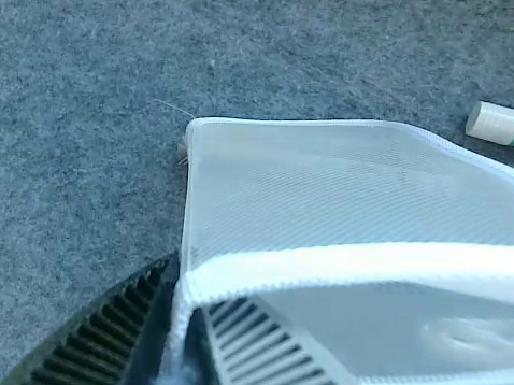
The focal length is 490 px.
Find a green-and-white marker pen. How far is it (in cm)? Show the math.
Location: (505, 126)
Edges: (500, 143), (509, 107)
Span in the image = √((509 − 500)² + (143 − 107)²) = 37 px
Actual span ≈ 2.0 cm
Depth = focal length × actual span / span in the image = 490 × 2.0 / 37 = 26.5 cm
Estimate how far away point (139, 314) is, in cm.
10.7
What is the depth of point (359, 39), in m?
0.315
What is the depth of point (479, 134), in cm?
27.5
